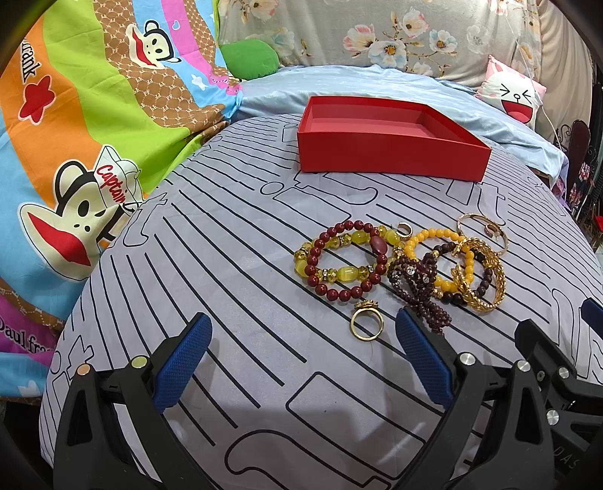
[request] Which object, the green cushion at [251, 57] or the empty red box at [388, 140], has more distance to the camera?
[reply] green cushion
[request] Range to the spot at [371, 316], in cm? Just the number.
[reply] 13.5
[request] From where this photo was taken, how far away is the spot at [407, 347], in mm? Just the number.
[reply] 96
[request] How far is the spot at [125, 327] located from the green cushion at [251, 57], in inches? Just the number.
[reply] 48.2
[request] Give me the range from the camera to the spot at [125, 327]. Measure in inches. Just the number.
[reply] 5.2
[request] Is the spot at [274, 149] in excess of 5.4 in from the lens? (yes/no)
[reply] yes
